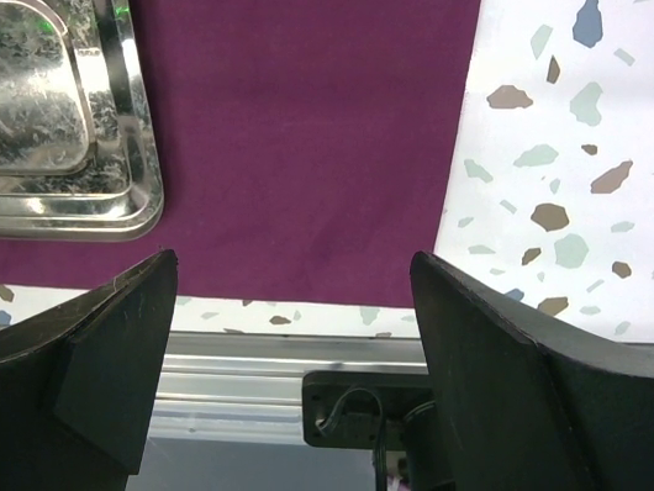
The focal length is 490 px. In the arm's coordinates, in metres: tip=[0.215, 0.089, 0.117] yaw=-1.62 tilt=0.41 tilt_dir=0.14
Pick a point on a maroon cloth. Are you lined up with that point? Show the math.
Maroon cloth: pixel (305, 25)
Where the gripper would land: (311, 144)
Error right in the image: about -0.004 m
Error up in the image: about 0.057 m
Image right, in the arm's axes = (cos(yaw), sin(yaw)) = (cos(-1.62), sin(-1.62)) = (-0.049, -0.999)
Image up, in the arm's axes = (-sin(yaw), cos(yaw)) = (0.999, -0.049)
Move = error right * image right + error up * image up = -0.004 * (-0.049, -0.999) + 0.057 * (0.999, -0.049) = (0.057, 0.001) m
Goal = tip + move = (0.215, 0.089) + (0.057, 0.001) = (0.272, 0.090) m
Length of the move = sqrt(0.057^2 + 0.001^2) = 0.057 m
Lined up (within 0.02 m)? 0.057 >= 0.02, so no
